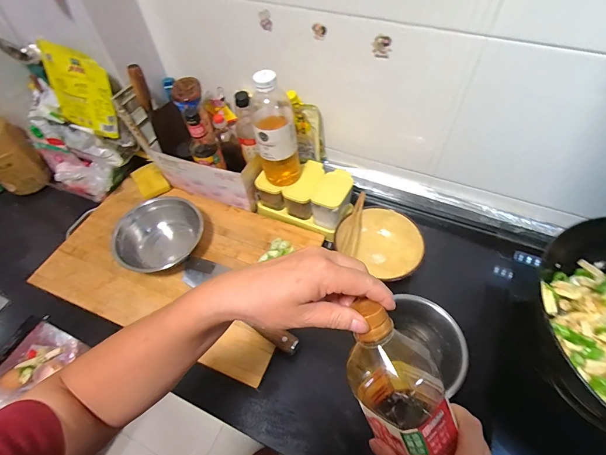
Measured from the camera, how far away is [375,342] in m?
0.286

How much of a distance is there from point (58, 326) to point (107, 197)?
302mm

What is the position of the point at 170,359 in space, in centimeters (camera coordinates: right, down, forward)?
(-11.6, 11.6, 29.4)

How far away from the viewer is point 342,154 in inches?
30.96

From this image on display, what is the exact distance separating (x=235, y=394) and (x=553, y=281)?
0.551m

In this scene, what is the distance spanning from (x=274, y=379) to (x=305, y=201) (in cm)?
34.6

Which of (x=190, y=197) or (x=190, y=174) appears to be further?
(x=190, y=197)

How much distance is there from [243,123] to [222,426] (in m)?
0.989

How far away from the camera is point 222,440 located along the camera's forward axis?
43.70 inches

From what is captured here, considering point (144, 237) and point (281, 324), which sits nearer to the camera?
point (281, 324)

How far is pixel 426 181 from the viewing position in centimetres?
73.3

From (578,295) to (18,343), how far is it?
99.8 cm

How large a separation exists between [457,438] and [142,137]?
2.546 feet

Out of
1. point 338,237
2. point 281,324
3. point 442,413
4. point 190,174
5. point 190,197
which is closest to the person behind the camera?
point 281,324

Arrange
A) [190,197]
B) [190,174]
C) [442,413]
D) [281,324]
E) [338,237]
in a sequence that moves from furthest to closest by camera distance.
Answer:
[190,197] → [190,174] → [338,237] → [442,413] → [281,324]

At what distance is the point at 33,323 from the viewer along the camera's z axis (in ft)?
2.232

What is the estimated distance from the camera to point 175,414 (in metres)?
1.123

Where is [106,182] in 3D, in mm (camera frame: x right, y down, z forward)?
(-461, -105, 785)

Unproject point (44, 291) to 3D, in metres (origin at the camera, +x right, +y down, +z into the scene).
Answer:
(-0.534, 0.132, 0.689)

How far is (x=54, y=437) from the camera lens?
10.02 inches

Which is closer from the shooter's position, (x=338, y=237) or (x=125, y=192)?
(x=338, y=237)

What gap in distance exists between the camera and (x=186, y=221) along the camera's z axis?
0.750m

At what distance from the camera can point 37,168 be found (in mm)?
809
